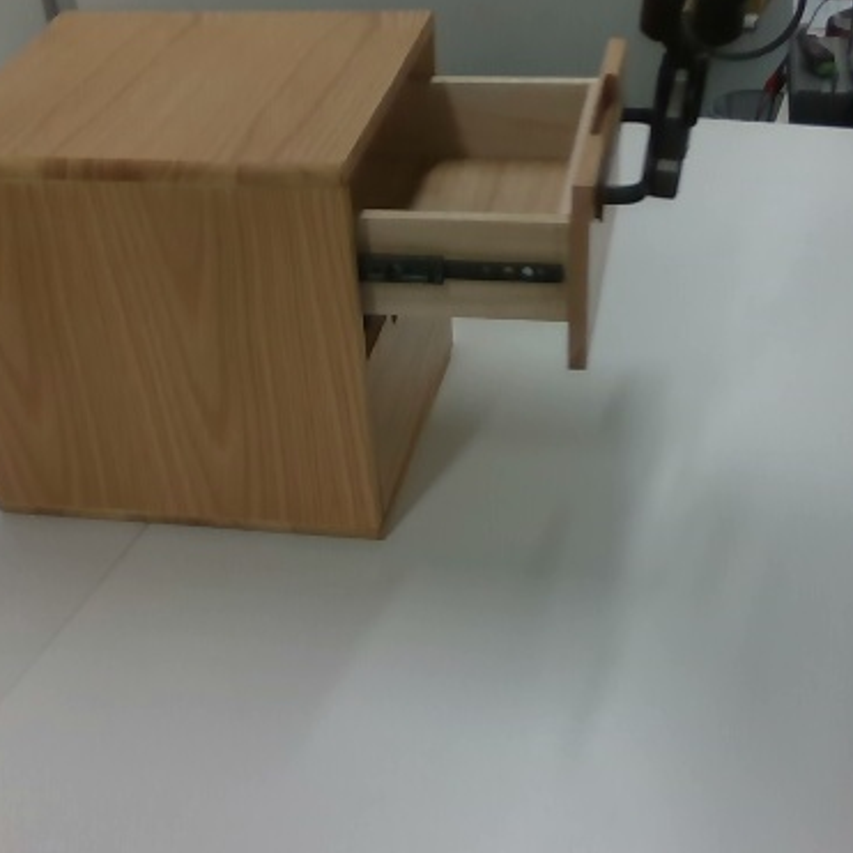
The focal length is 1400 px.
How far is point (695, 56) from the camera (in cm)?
99.9
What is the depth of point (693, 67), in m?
1.001
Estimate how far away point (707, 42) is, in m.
0.992
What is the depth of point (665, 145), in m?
1.048
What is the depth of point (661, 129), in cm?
102.0
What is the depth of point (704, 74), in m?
1.022
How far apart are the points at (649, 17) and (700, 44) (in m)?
0.042
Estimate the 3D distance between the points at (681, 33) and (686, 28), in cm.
0.5
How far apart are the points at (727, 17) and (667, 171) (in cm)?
13.0
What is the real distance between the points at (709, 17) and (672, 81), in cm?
5.0
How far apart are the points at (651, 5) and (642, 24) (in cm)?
1.8
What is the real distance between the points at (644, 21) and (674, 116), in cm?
7.2
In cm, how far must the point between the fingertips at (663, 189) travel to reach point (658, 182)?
1.9
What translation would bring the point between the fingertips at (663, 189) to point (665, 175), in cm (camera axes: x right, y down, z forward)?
-0.2, -0.6, -2.3
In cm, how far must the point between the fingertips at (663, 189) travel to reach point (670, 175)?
2.4
